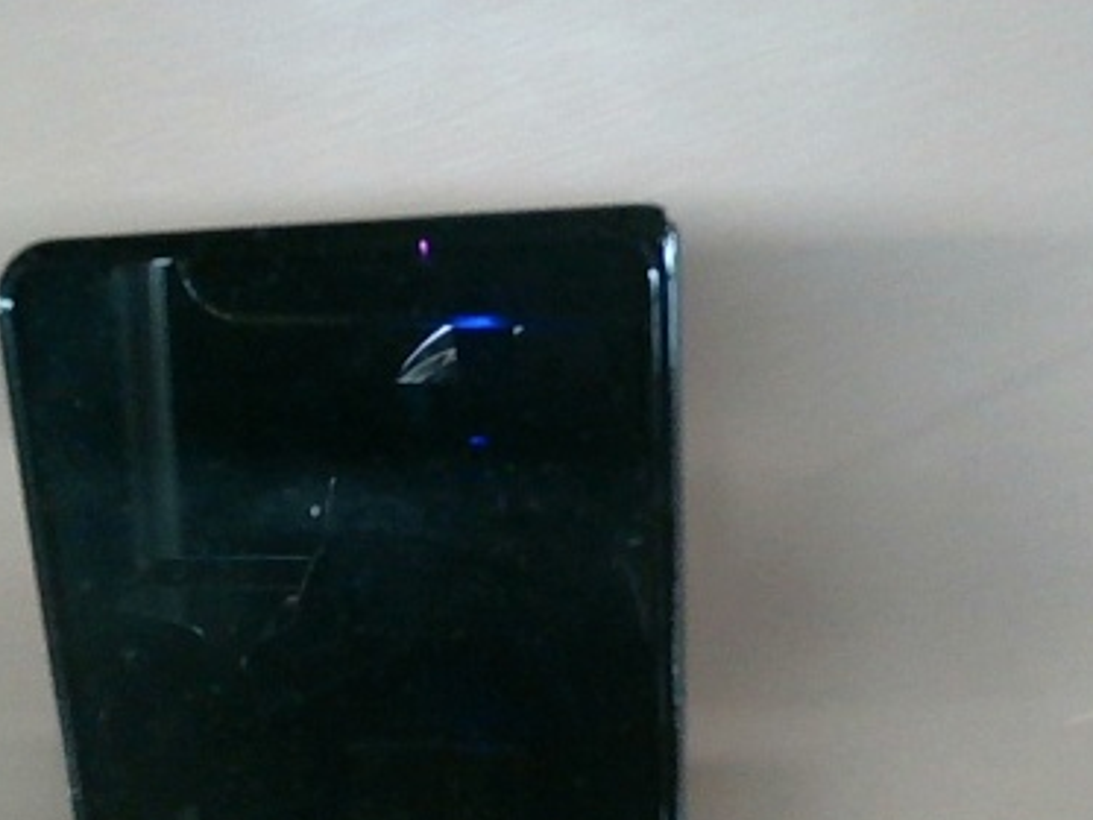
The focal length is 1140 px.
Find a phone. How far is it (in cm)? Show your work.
Location: (350, 478)
Edges: (63, 725), (679, 719)
Span in the image = √((679 − 63)² + (725 − 719)²) = 616 px
Actual span ≈ 7.1 cm
Depth = focal length × actual span ÷ span in the image = 1140 × 7.1 ÷ 616 = 13.1 cm
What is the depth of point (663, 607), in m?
0.12
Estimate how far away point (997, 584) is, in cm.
18.1
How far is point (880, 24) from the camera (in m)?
0.16
